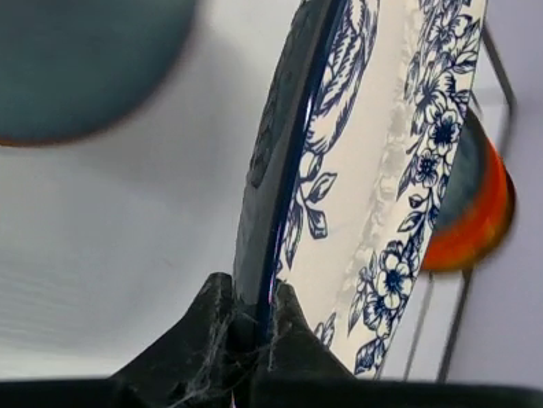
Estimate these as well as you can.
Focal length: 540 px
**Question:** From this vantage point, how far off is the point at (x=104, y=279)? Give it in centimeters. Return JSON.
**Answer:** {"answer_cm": 32.7}

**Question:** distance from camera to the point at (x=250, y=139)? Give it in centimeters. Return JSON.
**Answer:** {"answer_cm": 41.2}

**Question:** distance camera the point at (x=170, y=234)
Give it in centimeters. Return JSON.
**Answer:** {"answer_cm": 36.5}

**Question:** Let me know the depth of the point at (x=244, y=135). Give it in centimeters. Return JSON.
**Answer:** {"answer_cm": 40.7}

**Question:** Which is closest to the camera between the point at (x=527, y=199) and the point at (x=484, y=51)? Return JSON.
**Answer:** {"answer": "point at (x=484, y=51)"}

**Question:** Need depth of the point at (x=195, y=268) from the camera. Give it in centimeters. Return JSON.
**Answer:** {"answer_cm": 38.8}

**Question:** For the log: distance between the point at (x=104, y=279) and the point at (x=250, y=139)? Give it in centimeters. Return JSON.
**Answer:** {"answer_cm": 15.3}

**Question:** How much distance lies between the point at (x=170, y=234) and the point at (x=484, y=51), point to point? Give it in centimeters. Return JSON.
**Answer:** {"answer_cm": 62.9}

